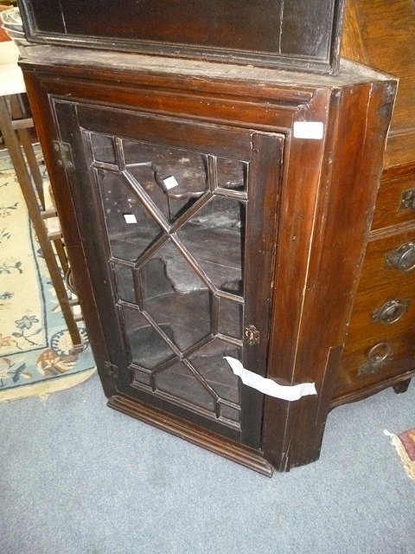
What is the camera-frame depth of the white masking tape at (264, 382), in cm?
95.0
